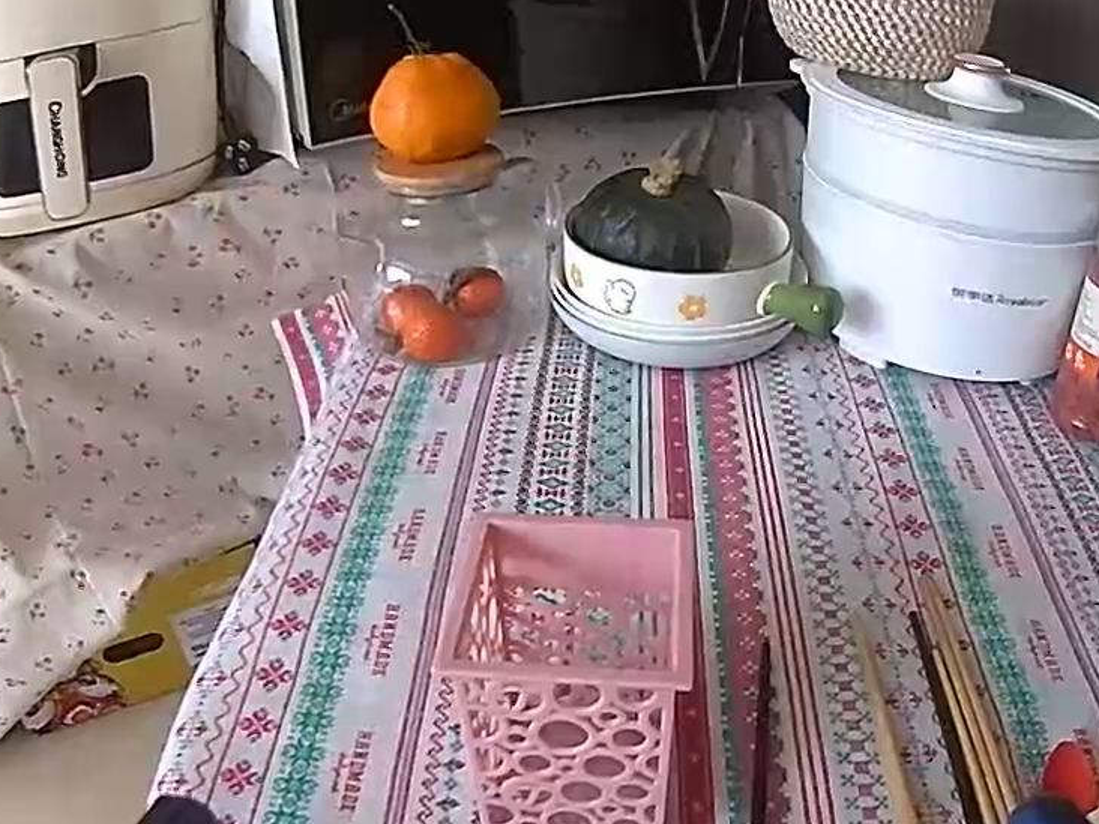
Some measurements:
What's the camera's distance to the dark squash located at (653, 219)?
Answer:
Roughly 53.1 cm.
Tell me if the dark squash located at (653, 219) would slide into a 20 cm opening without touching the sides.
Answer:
Yes.
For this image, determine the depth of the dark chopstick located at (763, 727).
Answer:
Roughly 36.8 cm.
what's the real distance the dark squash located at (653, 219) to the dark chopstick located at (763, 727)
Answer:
Roughly 31.7 cm.
